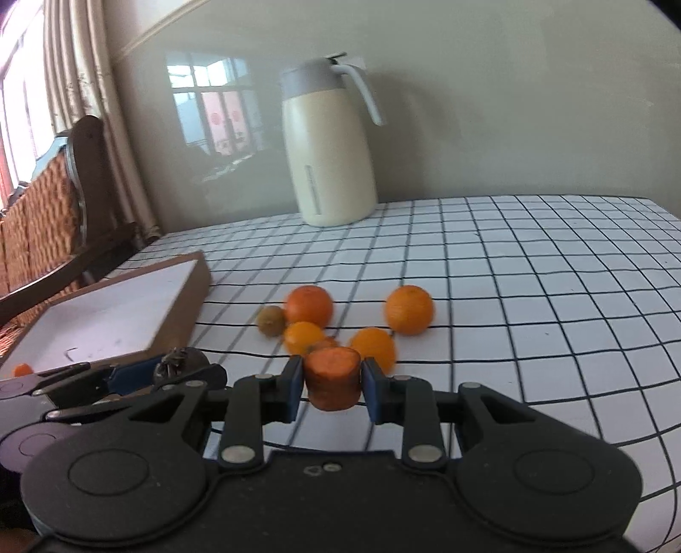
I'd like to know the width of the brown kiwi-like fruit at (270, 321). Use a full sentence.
From the image, the width of the brown kiwi-like fruit at (270, 321) is estimated at 0.026 m.
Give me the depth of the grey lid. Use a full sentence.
The grey lid has a depth from the camera of 0.395 m.
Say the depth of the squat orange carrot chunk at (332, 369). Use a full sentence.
The squat orange carrot chunk at (332, 369) appears at a camera distance of 0.127 m.
